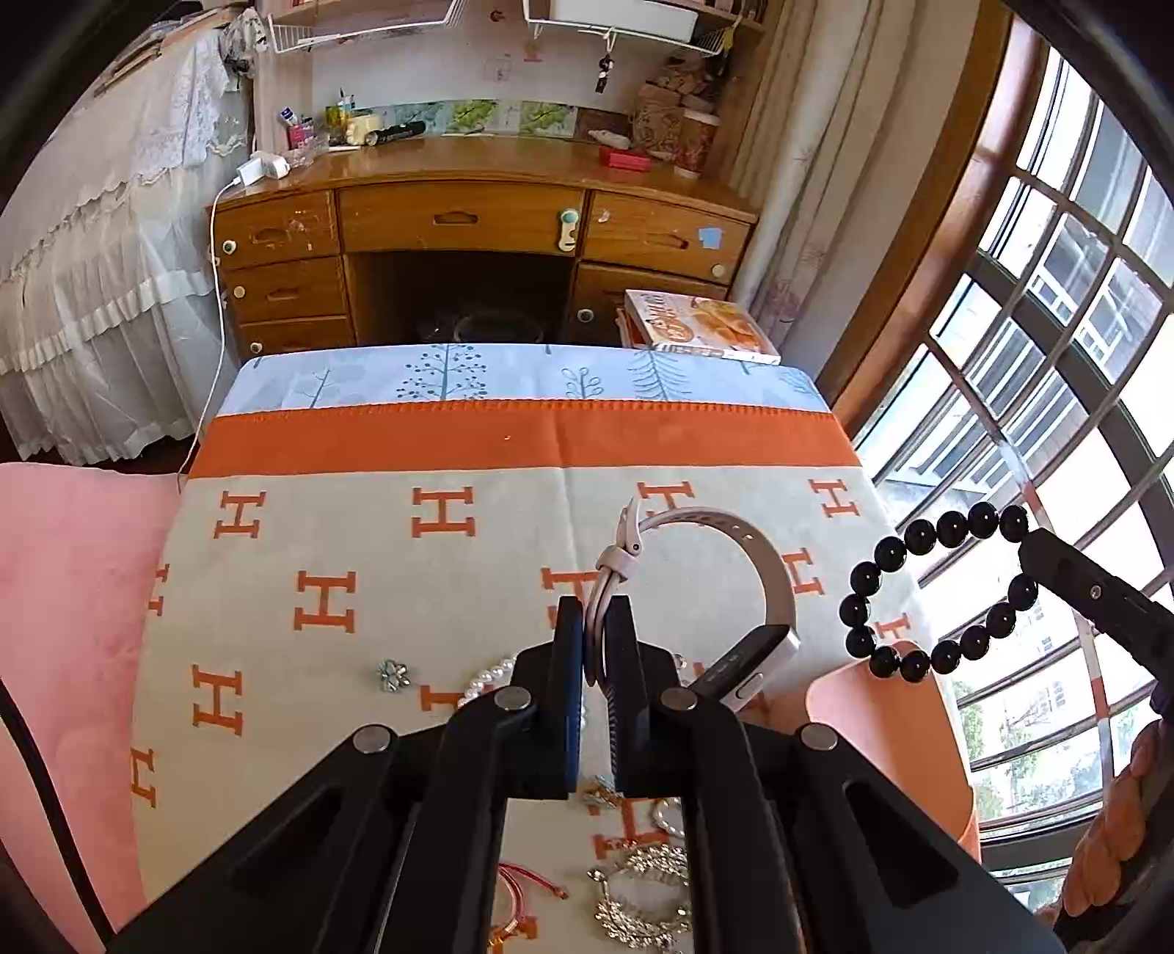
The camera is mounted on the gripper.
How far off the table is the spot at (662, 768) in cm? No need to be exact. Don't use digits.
Twenty centimetres.
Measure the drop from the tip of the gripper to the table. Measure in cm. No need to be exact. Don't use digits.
Fifteen centimetres.
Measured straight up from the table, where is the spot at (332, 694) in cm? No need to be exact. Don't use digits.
Zero centimetres.
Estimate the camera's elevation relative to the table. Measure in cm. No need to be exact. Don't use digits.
Twenty-eight centimetres.
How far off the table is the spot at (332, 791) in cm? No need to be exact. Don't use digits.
Twenty centimetres.
